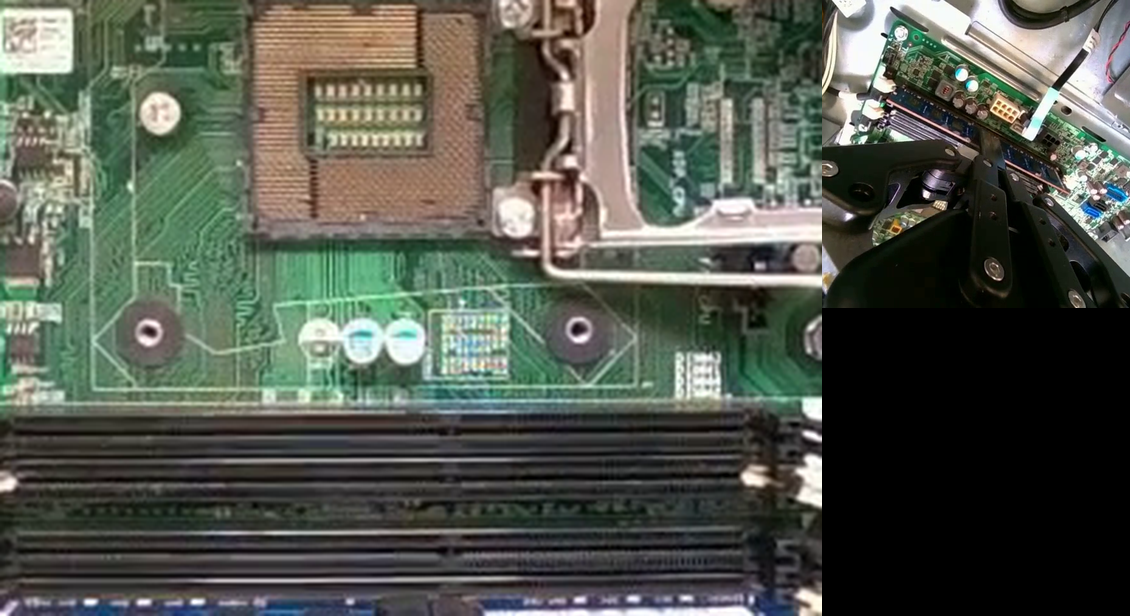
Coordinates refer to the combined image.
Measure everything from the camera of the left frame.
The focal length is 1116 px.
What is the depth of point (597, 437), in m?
0.190
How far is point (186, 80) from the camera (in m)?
0.194
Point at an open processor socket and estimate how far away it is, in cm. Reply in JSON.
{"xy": [367, 111], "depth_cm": 19.3}
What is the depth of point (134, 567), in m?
0.191
